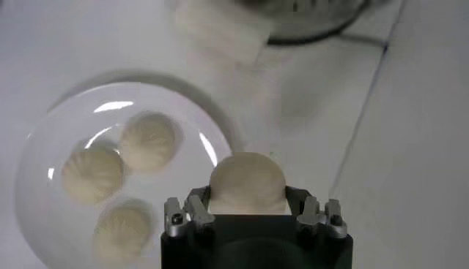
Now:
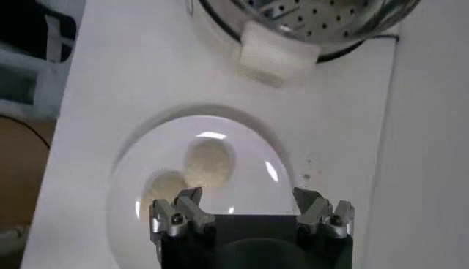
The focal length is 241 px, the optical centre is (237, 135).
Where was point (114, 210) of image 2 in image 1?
[31, 166]
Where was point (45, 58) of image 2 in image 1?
out of view
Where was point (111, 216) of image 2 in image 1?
[25, 172]
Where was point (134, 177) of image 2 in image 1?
[63, 138]
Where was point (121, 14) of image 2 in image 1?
out of view
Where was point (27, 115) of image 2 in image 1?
out of view
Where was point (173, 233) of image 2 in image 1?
on the gripper
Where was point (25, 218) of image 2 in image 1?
out of view
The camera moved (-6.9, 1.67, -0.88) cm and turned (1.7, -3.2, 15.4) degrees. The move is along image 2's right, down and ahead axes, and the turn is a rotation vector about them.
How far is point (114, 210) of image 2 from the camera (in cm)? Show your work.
Match in image 1: (31, 166)
Lens distortion: small
Corrected for the turn = (31, 166) rotated by (-1.7, 3.2, -15.4) degrees = (67, 222)
Disparity in x = 67 - 114 = -47 px
Pixels from centre = 67 - 237 = -170 px
Depth = (focal length * move right - pixels from centre * move ahead) / disparity = (241 * (-6.9) - (-170) * (-0.88)) / (-47) = (-1662.9 - 149.6) / (-47) = -1812.5 / (-47) = 38.6 cm
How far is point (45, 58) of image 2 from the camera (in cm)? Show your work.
Match in image 1: out of view, so can't triangulate
Depth by eye: about 82.3 cm
